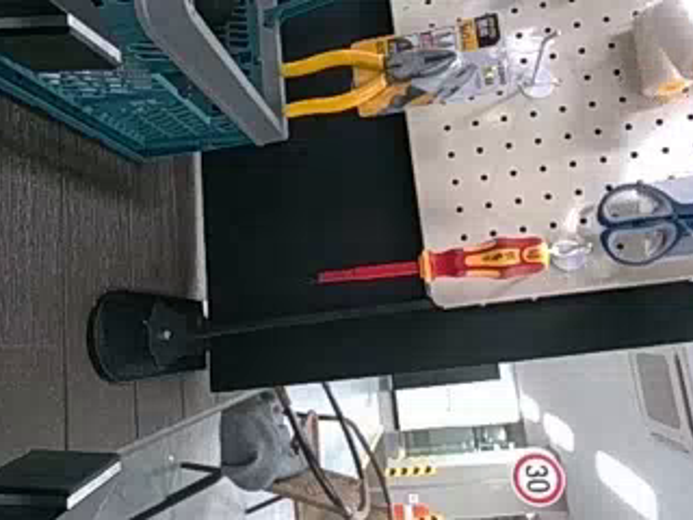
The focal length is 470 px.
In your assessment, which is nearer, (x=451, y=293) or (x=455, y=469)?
(x=451, y=293)

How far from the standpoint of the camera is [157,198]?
0.50 metres

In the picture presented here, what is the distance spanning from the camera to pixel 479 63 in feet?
1.31

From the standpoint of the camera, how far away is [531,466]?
3.97 meters

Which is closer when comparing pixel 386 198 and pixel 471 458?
pixel 386 198

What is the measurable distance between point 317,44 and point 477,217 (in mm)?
307

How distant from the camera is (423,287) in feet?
1.66

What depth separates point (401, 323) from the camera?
0.50 m

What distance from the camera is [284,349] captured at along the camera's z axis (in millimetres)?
527

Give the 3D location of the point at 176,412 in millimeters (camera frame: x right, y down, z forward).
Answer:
(-172, 155, 479)

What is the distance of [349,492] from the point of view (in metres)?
1.37

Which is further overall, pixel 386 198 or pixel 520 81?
pixel 386 198

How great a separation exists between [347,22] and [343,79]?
0.07 m

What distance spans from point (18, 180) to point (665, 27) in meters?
0.53

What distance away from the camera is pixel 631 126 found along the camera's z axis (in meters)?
0.45

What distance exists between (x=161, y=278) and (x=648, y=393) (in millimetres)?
3835

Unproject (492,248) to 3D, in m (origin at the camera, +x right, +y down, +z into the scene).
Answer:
(0.114, -0.009, 0.364)
